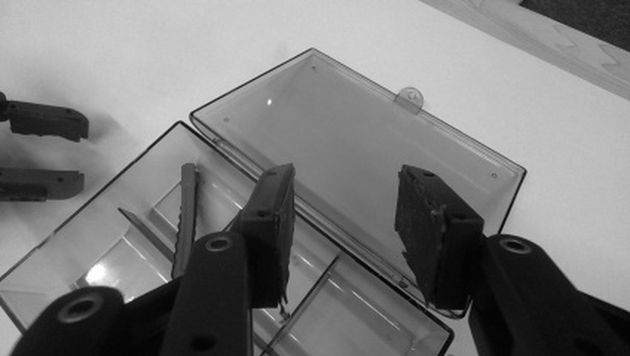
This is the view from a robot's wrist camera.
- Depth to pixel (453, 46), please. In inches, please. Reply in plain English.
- The depth of pixel (453, 46) is 10.5 in.
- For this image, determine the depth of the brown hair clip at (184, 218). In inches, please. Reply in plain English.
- Measured from the camera, the brown hair clip at (184, 218) is 7.5 in away.
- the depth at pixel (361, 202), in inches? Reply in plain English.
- The range from the camera to pixel (361, 202) is 8.4 in.
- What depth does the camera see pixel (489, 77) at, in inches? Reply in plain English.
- From the viewpoint of this photo, pixel (489, 77) is 9.9 in away.
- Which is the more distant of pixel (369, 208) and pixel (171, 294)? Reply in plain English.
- Comparing how far pixel (369, 208) and pixel (171, 294) are from the camera, the farther is pixel (369, 208).
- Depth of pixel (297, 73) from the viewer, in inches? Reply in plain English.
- Pixel (297, 73) has a depth from the camera of 10.2 in.
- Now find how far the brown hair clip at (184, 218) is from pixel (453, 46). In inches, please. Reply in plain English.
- Measured point to point, pixel (453, 46) and the brown hair clip at (184, 218) are 9.6 in apart.
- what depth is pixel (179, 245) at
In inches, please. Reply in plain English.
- The camera is separated from pixel (179, 245) by 7.1 in.
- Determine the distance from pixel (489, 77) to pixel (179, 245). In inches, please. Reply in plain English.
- Straight-line distance, pixel (489, 77) to pixel (179, 245): 9.9 in.
